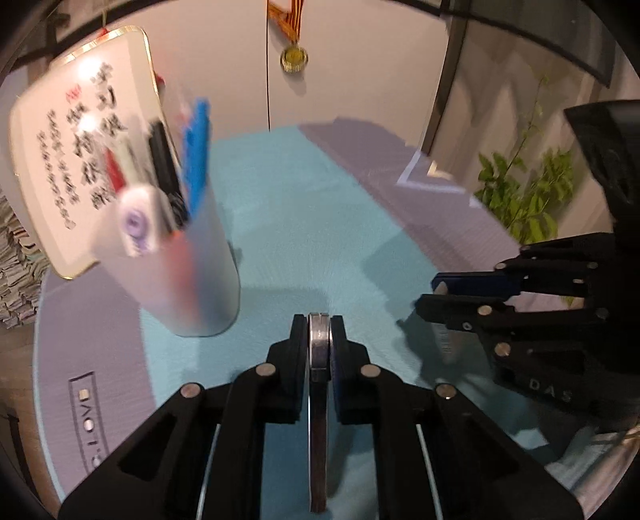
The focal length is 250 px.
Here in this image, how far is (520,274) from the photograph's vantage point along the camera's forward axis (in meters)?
0.11

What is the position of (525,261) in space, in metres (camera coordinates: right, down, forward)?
(0.123, 0.000, 0.110)

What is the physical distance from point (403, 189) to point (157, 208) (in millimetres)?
260

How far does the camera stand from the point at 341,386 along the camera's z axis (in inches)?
2.92

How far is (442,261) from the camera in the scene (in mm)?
212

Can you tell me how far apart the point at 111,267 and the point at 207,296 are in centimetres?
5.7

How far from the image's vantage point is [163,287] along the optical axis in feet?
0.32

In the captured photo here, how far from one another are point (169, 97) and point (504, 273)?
0.61 metres

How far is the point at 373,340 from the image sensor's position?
0.538ft

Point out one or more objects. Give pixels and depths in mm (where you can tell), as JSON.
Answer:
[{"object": "frosted translucent plastic cup", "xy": [188, 280], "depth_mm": 106}, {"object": "striped ribbon", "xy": [295, 25]}, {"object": "blue pen", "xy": [196, 156], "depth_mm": 100}, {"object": "leafy green plant", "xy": [528, 196]}, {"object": "purple wheel", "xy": [136, 220], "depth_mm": 98}]

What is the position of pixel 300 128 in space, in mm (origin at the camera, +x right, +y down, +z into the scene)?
(-35, -225, 372)

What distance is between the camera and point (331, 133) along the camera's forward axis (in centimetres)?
36.3

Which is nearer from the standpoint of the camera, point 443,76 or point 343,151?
point 343,151

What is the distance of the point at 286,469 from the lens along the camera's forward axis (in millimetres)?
105

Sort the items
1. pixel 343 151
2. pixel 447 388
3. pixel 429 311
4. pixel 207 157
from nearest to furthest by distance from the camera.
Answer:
1. pixel 447 388
2. pixel 207 157
3. pixel 429 311
4. pixel 343 151

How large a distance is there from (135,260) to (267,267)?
0.12 m

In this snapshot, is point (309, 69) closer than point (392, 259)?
No

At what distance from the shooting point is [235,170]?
28.2 centimetres
